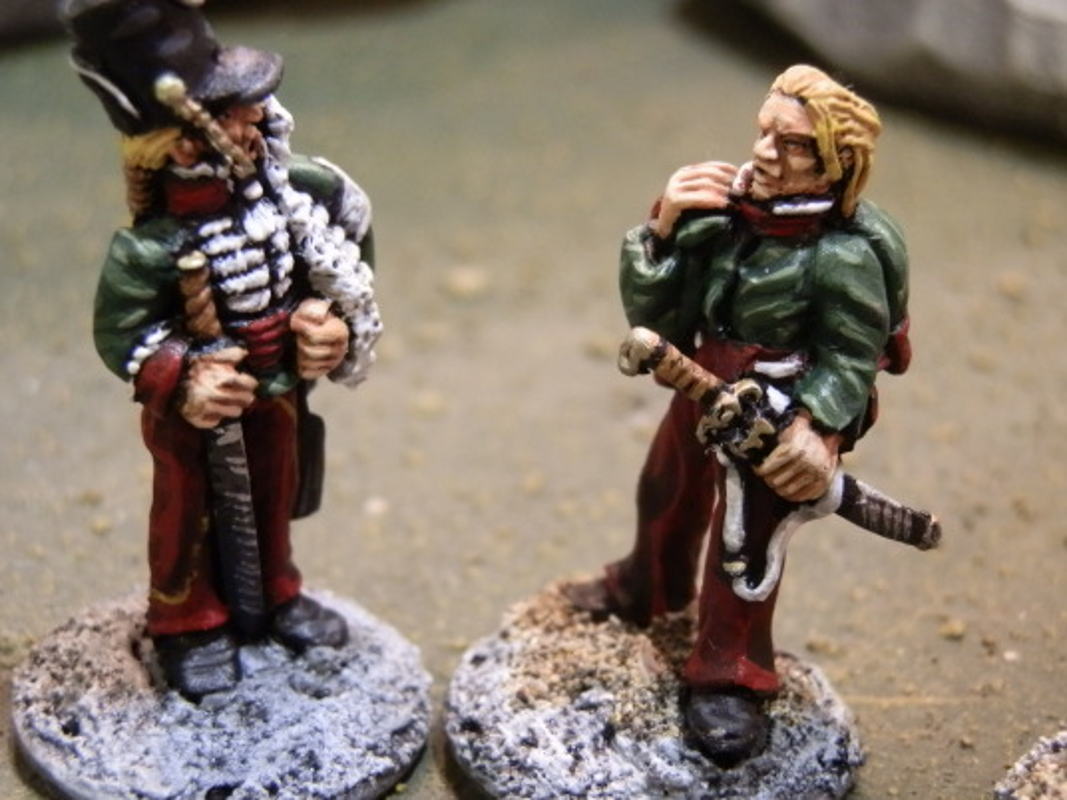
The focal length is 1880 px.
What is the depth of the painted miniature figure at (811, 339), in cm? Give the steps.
Edge pixels: (803, 66), (713, 763)
Actual span ≈ 3.4 cm
Span in the image = √((803 − 713)² + (763 − 66)²) = 703 px
Distance from the camera = focal length × actual span / span in the image = 1880 × 3.4 / 703 = 9.1 cm
